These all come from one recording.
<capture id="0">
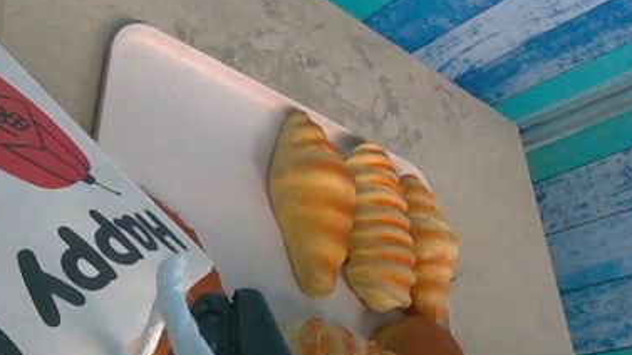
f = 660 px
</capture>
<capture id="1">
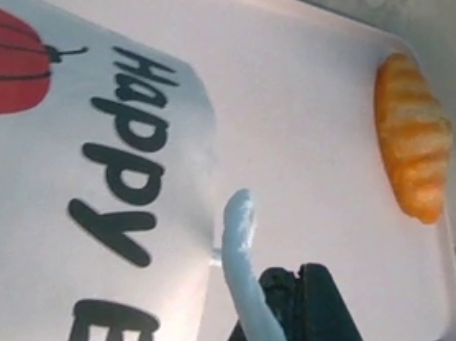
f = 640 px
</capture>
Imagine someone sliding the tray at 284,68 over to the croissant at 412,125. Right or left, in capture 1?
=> right
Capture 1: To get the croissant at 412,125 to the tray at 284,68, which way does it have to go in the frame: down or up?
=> up
